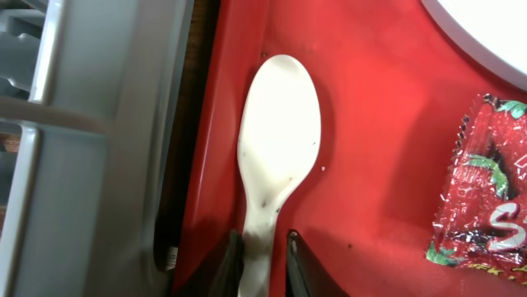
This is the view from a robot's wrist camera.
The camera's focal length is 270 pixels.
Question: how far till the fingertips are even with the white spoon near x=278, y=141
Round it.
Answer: The white spoon: 2 cm.

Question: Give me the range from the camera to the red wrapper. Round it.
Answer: The red wrapper sits about 8 cm away.

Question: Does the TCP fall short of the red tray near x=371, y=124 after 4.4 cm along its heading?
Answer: no

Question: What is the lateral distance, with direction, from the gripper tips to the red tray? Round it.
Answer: Something like 4 cm to the right.

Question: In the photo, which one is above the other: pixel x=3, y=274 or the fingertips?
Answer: The fingertips appear above pixel x=3, y=274 in the photo.

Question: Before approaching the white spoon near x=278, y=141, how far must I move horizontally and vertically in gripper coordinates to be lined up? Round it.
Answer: Move 1 cm to the right and 3 cm up.

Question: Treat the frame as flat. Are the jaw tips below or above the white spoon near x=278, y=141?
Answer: The jaw tips appear below the white spoon near x=278, y=141 in the frame.

